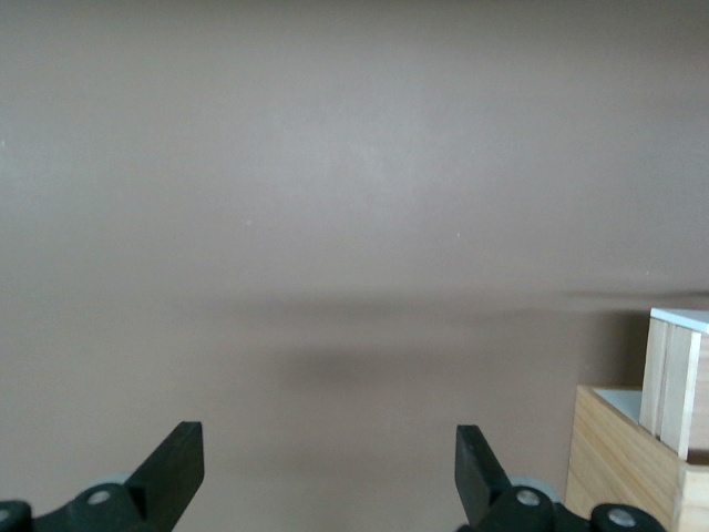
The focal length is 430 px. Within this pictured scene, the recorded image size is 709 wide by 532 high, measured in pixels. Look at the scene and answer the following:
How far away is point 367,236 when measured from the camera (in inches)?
22.39

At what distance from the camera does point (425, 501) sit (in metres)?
0.617

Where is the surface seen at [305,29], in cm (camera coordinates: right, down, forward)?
(-6.6, -30.3, 53.4)

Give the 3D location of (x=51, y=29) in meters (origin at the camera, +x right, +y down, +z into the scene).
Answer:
(-0.388, -0.306, 0.540)

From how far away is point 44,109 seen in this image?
553 mm

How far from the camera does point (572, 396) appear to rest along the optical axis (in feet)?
1.946

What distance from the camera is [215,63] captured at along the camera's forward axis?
0.542 meters

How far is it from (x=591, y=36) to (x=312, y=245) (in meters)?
0.437

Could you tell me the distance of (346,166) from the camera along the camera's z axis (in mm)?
557

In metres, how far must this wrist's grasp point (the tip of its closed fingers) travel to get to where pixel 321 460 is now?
0.495

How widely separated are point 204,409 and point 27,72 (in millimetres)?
499

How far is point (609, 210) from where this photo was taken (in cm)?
55.8

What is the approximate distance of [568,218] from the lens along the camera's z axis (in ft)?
1.839

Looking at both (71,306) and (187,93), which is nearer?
(187,93)

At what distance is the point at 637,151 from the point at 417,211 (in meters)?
0.293

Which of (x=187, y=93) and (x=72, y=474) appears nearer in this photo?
(x=187, y=93)

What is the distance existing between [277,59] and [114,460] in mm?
604

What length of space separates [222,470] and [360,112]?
0.534 meters

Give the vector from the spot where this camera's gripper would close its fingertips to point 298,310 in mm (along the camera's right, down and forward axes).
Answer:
(-70, -8, 420)

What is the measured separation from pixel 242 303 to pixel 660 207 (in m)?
0.569

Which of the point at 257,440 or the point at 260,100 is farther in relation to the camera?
the point at 257,440

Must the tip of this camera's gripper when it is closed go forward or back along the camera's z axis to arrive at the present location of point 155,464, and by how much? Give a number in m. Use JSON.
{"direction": "back", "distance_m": 0.044}

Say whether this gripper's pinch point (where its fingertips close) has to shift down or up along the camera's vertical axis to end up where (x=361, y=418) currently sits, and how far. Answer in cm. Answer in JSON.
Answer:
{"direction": "down", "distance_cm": 14.5}

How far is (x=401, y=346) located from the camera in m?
0.588

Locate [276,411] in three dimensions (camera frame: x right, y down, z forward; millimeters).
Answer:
(-115, 198, 603)
